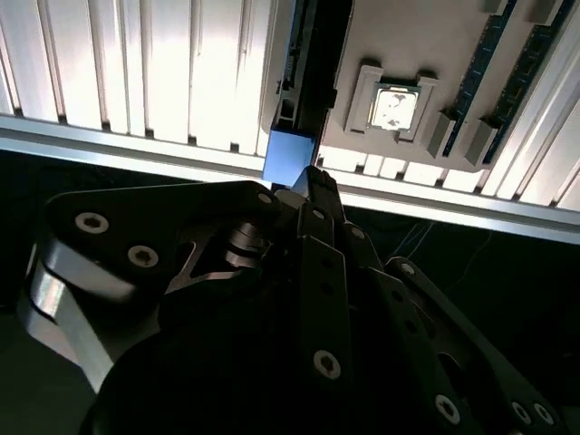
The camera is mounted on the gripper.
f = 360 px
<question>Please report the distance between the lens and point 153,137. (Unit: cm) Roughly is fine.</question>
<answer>33 centimetres</answer>
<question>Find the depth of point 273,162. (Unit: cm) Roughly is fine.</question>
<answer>17 centimetres</answer>
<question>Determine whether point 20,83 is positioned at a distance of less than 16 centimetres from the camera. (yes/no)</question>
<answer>No</answer>
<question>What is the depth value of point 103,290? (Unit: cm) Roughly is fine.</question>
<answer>7 centimetres</answer>
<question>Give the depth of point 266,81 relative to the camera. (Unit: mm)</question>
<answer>300 millimetres</answer>
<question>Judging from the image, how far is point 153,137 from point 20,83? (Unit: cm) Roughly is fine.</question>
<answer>12 centimetres</answer>
